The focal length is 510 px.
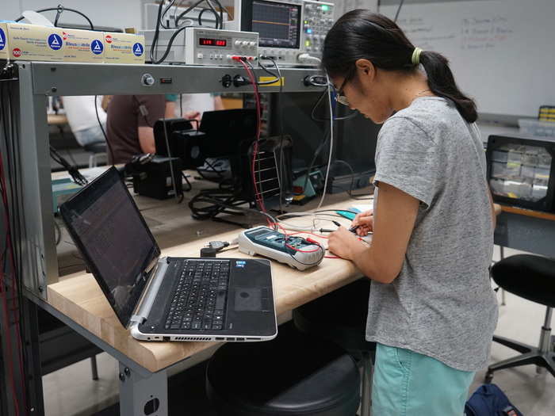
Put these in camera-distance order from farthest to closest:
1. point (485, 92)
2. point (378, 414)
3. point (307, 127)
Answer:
point (485, 92), point (307, 127), point (378, 414)

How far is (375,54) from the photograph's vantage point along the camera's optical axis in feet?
3.67

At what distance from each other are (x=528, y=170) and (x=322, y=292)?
1404 mm

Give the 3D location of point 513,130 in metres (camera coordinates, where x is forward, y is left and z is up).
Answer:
(3.72, -1.71, 0.56)

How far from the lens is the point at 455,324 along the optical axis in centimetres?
113

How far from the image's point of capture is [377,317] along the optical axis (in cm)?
121

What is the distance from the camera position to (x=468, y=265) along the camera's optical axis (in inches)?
44.2

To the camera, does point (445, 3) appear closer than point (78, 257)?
No

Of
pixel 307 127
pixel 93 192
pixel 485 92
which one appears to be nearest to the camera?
pixel 93 192

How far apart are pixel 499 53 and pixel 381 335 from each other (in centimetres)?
318

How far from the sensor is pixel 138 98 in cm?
273

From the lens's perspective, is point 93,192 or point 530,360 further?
point 530,360

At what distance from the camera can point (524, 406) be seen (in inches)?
84.2

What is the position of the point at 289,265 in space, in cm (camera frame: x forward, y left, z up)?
(130, -3, -15)

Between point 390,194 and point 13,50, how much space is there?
829mm

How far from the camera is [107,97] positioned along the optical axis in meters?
3.95

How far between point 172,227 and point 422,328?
86 cm

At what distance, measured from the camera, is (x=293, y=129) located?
2.17 meters

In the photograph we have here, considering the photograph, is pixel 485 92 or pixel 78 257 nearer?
pixel 78 257

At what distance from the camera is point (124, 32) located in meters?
1.40

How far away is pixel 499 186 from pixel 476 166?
53.2 inches

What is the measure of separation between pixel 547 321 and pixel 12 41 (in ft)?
7.60

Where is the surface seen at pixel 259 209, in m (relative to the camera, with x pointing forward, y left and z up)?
(1.76, 0.06, -0.01)
